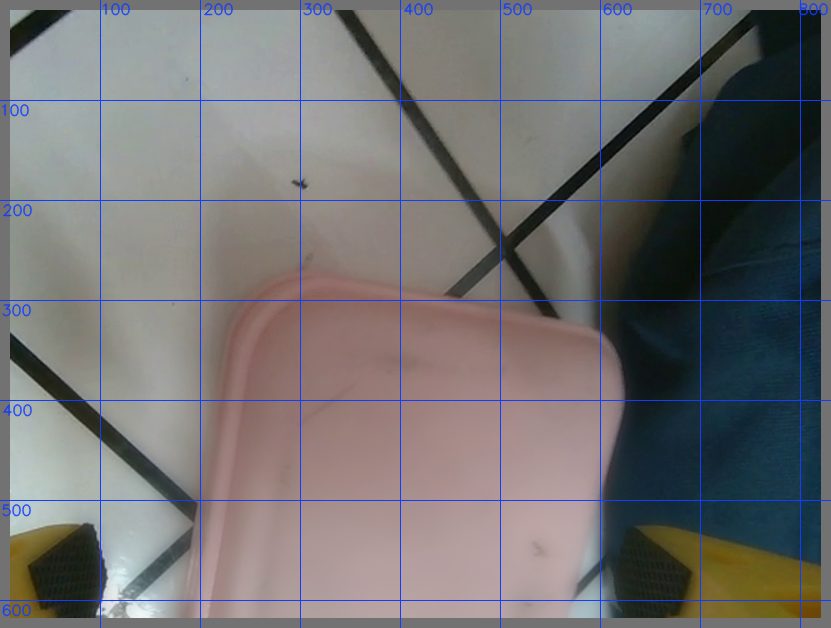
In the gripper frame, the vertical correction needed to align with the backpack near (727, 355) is 0.6 inches up.
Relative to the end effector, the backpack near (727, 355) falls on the right.
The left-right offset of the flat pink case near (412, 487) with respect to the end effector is 0.5 inches right.
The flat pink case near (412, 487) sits 4.8 inches from the camera.
